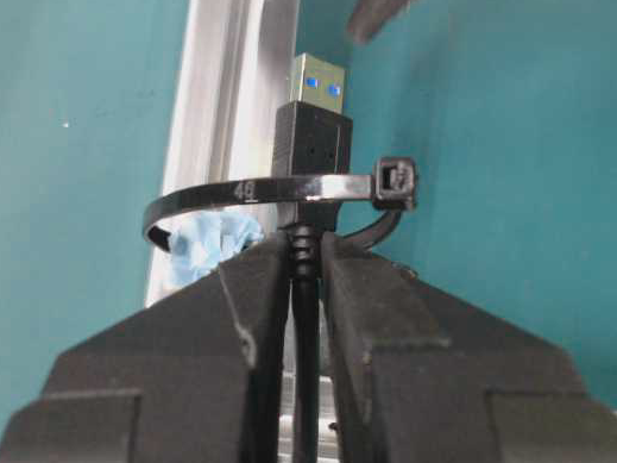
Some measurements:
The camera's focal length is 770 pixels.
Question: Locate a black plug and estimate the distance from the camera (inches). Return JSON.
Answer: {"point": [313, 139], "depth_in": 6.5}

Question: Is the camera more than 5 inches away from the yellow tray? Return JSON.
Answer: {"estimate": null}

